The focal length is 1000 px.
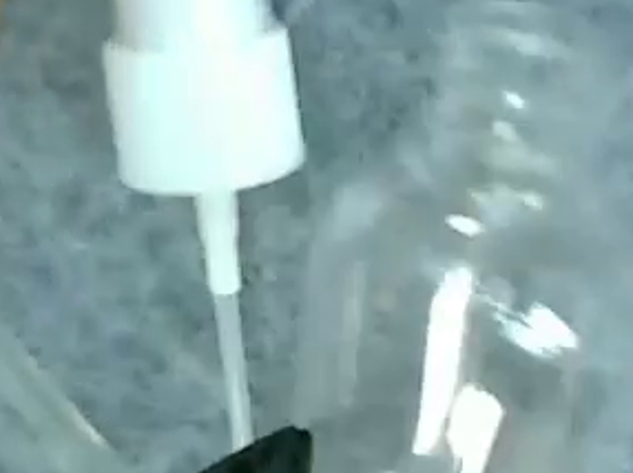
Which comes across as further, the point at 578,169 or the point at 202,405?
the point at 202,405

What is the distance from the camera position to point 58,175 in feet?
0.477

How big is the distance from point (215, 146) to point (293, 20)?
22mm

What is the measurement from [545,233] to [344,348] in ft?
0.115

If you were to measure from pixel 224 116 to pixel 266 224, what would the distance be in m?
0.029

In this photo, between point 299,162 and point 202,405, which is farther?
point 202,405

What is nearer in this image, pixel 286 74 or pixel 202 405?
pixel 286 74

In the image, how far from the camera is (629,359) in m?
0.138

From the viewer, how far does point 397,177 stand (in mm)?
133

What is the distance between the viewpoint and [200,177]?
118mm

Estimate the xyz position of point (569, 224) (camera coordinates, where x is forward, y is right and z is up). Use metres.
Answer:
(0.131, 0.034, 0.002)

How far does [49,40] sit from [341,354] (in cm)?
5.9

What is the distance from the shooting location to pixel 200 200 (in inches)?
4.93

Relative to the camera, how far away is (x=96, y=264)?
151 mm

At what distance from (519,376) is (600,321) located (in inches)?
0.59

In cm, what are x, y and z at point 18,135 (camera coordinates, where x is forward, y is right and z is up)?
(14.4, -4.1, 1.4)

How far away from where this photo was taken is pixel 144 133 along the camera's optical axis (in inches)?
4.59

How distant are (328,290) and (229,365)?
0.022 m

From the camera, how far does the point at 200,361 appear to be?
155 millimetres

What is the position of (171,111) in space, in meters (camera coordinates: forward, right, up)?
(0.115, -0.016, 0.014)

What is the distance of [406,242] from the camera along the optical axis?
0.137 meters
